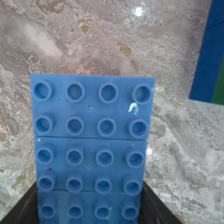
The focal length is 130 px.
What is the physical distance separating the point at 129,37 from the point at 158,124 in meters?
0.07

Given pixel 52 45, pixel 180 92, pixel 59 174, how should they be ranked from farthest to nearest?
pixel 180 92
pixel 52 45
pixel 59 174

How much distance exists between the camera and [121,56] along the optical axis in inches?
3.90

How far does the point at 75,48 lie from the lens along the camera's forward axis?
0.302ft

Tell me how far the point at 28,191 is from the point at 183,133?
0.12 metres

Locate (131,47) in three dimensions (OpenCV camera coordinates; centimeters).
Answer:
(1.3, -4.6, 9.9)

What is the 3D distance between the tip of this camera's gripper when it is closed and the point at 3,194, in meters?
0.09

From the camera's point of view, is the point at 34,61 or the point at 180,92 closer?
the point at 34,61

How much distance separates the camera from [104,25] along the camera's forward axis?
0.09 meters

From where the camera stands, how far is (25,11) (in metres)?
0.08

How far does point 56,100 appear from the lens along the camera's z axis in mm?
58

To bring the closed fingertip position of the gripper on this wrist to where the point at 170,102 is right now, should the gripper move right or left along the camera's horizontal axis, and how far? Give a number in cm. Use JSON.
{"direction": "right", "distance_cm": 6.4}

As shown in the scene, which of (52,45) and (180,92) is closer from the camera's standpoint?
(52,45)

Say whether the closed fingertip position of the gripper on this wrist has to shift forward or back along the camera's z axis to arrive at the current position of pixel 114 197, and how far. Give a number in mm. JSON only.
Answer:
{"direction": "back", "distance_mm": 21}

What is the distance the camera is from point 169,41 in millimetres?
103

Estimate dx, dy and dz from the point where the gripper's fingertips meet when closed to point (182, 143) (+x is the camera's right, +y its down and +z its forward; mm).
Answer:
(77, -24, 28)

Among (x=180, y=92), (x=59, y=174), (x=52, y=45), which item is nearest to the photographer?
(x=59, y=174)

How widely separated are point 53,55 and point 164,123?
0.342 feet

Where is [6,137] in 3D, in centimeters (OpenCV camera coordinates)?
(-9.3, 2.2, 9.7)

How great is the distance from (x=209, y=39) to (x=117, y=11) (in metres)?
0.07

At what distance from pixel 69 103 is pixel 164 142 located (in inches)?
3.67

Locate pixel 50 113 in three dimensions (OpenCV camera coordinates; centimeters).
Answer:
(-3.1, 0.1, 5.9)

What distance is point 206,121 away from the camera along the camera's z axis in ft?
0.40

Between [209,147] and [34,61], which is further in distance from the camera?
[209,147]

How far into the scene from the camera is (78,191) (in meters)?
0.07

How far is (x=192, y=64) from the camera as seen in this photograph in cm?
10.9

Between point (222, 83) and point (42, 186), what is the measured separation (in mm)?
120
